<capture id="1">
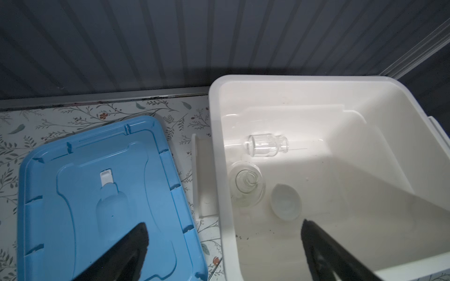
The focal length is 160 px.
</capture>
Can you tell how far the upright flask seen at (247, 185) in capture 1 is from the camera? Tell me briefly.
333 mm or so.
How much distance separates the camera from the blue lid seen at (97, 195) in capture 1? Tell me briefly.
286 mm.
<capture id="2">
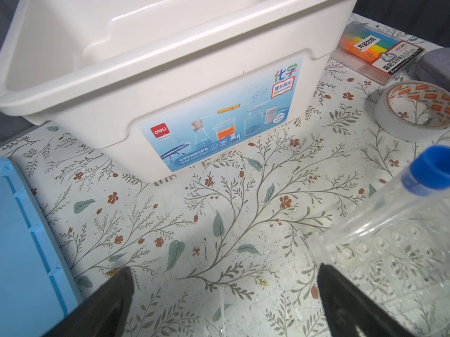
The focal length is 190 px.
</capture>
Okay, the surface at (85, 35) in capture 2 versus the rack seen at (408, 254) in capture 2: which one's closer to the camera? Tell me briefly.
Looks like the rack seen at (408, 254) in capture 2.
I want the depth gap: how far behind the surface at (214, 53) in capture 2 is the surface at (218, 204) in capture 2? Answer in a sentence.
My estimate is 102 mm.
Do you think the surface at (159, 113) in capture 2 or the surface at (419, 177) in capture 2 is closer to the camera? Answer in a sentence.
The surface at (419, 177) in capture 2 is in front.
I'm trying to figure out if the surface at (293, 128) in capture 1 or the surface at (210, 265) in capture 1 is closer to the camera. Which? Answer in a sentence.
The surface at (210, 265) in capture 1 is closest.
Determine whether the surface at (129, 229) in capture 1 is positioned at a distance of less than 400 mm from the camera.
Yes.
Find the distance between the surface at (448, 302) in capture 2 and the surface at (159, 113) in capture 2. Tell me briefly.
About 319 mm.
